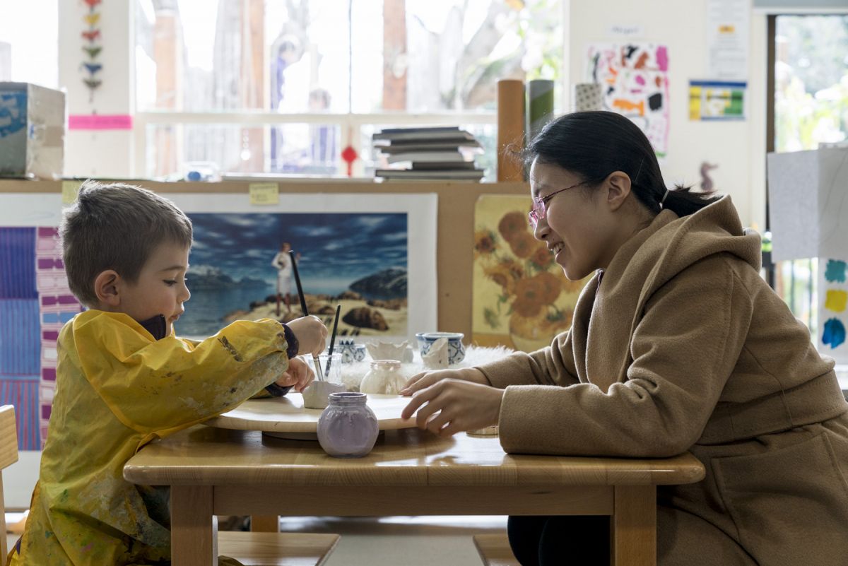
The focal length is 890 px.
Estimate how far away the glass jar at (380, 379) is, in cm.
153.0
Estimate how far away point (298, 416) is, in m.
1.174
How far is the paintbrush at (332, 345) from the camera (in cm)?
139.1
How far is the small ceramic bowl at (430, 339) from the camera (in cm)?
203.1
